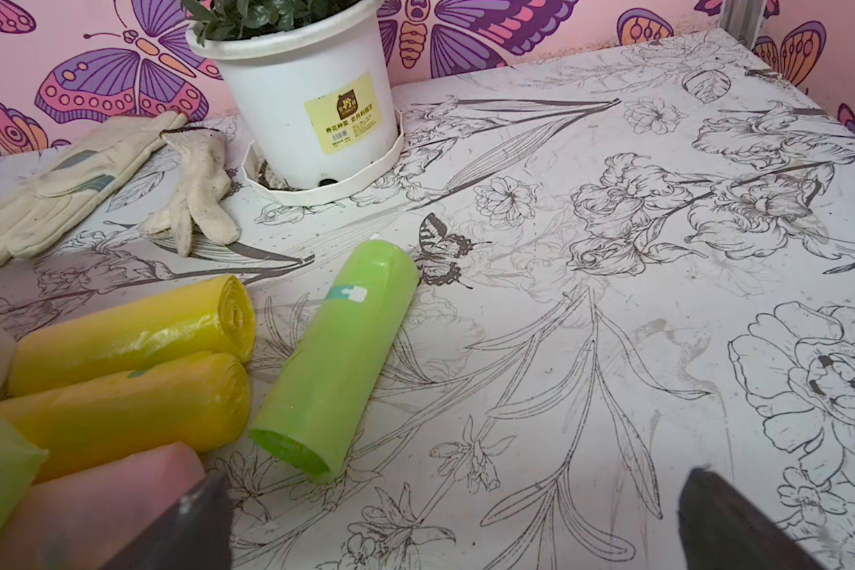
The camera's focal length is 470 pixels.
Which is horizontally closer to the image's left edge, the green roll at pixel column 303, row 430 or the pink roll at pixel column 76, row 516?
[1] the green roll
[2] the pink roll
2
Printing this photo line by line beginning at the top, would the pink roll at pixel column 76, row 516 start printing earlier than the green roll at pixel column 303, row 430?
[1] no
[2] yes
1
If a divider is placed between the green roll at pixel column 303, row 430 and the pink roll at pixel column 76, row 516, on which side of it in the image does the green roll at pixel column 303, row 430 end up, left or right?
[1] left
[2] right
2
